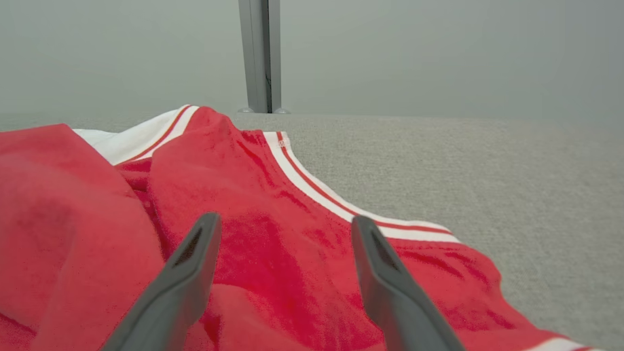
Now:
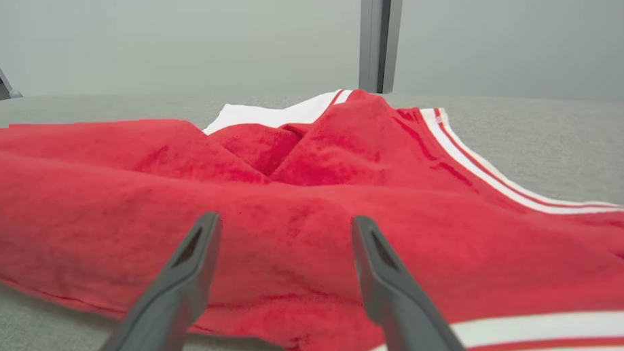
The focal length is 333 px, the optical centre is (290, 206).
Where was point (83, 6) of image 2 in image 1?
out of view
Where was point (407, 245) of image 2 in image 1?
hidden
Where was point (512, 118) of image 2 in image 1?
[359, 138]
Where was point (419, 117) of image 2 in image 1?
[262, 141]
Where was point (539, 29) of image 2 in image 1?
[407, 47]
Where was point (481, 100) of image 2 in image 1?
[338, 119]
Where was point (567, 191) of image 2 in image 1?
[389, 216]
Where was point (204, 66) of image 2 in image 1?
[80, 80]
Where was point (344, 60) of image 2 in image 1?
[230, 74]
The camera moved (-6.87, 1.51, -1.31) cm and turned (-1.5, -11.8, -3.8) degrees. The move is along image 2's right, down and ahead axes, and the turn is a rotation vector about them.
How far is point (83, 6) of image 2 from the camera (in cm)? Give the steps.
Same point in image 1: out of view, so can't triangulate
Estimated depth ≈ 70.6 cm
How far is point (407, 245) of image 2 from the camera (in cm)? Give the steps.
Same point in image 1: hidden, so can't triangulate
Estimated depth ≈ 13.1 cm
